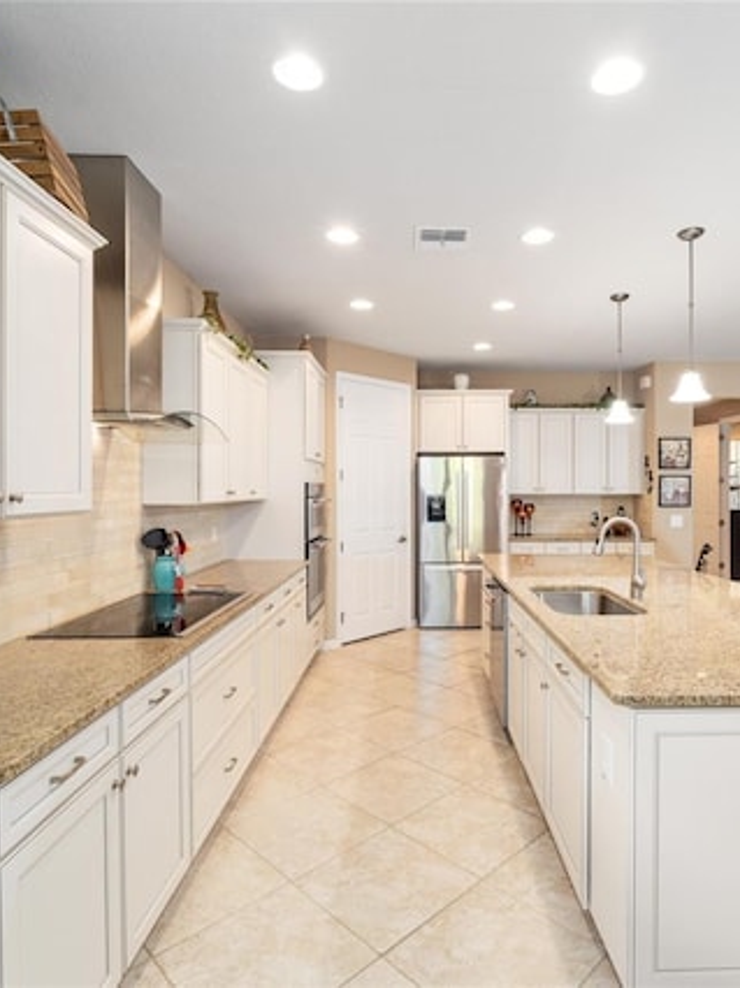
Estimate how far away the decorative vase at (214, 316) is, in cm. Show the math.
Endpoints: (209, 289), (224, 334)
True span: about 24.7 cm
Apparent span = sqrt((224 - 209)^2 + (334 - 289)^2) = 47 px
Focal length: about 600 px
Distance = focal length * true span / apparent span = 600 * 24.7 / 47 = 315.3 cm
